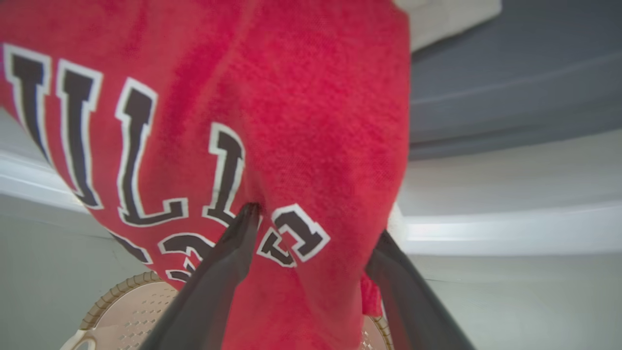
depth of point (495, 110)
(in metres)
0.08
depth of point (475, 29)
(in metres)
0.06
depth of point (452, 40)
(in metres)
0.07
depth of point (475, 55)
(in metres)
0.07
